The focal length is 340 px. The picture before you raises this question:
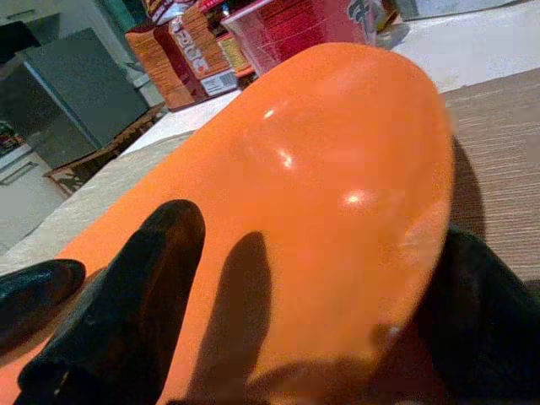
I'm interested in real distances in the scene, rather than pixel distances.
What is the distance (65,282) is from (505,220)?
0.188m

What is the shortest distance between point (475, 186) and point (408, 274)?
0.222 ft

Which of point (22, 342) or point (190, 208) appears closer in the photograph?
point (190, 208)

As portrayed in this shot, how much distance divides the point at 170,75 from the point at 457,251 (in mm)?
480

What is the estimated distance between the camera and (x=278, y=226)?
123 mm

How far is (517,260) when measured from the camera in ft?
0.289

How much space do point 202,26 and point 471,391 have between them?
0.442m

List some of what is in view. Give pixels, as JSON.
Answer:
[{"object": "plate", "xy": [337, 152]}]

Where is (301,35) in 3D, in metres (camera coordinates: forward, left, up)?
(0.253, -0.024, 0.123)

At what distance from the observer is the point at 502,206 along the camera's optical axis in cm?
10.6

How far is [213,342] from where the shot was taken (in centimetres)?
9.7

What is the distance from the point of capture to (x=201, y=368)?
0.092 m

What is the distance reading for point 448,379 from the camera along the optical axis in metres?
0.067

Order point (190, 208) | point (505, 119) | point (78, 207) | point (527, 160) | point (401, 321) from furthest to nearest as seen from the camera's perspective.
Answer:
point (78, 207) → point (505, 119) → point (527, 160) → point (190, 208) → point (401, 321)

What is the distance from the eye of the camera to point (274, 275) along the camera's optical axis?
10.6cm

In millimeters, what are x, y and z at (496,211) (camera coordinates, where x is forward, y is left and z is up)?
(105, -71, -4)

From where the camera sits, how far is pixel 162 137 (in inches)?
16.91

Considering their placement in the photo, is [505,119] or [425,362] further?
[505,119]
